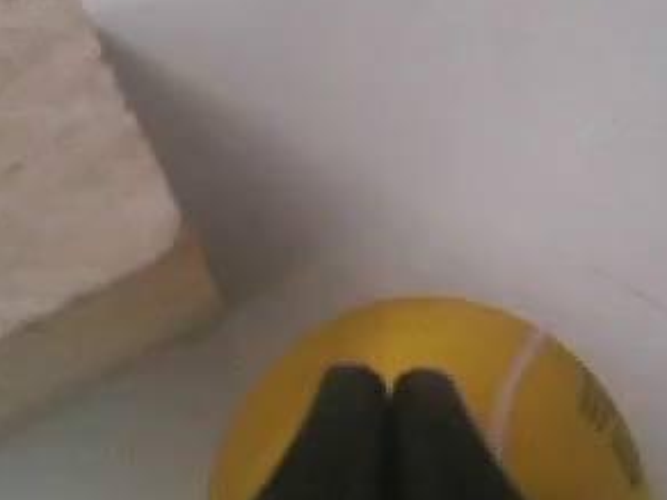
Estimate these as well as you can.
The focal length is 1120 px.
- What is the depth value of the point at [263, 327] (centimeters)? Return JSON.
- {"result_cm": 18.6}
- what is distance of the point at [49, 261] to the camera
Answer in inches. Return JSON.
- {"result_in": 4.7}
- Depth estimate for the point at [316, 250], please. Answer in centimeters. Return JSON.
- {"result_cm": 18.9}
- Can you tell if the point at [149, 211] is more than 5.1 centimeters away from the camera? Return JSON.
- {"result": true}
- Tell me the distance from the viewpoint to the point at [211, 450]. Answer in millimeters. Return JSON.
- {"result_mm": 182}
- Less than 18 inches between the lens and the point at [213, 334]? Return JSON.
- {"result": true}
